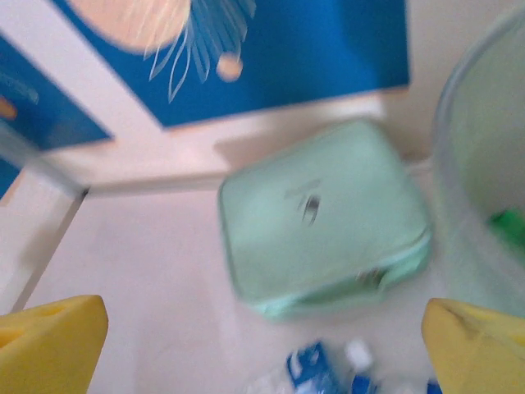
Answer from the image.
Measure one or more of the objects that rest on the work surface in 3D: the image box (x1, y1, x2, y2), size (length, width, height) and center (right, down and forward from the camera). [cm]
mint green zippered case: [218, 121, 431, 318], [25.0, 22.7, 9.2], [8.1, 4.2, 44.8] cm

